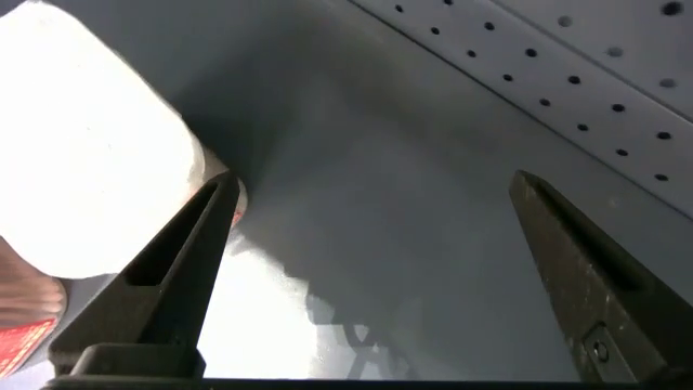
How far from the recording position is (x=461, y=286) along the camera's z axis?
7.64 inches

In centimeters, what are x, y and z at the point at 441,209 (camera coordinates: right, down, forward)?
(5.5, 0.9, 20.3)

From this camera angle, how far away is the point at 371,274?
193 millimetres

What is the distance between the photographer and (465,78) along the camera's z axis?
20.2 centimetres

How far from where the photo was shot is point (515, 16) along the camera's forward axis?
0.153 metres

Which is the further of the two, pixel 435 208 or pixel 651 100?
pixel 435 208

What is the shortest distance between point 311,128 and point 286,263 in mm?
79

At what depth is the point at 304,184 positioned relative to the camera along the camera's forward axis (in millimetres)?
203

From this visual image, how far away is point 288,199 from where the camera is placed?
0.201m

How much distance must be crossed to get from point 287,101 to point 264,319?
124 millimetres

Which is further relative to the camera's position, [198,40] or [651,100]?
[198,40]

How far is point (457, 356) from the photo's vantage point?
186 millimetres

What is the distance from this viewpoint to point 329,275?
0.193 m

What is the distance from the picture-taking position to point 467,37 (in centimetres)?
17.6

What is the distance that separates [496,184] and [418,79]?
0.251ft

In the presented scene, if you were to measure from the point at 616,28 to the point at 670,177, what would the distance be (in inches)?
3.34

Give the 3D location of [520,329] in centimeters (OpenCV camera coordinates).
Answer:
(9.4, 7.3, 19.0)

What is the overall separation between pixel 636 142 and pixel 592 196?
4.7 cm

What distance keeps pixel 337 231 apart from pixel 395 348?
2.67 inches

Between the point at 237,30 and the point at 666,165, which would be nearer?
the point at 666,165

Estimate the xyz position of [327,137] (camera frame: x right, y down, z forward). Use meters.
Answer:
(-0.010, -0.033, 0.210)
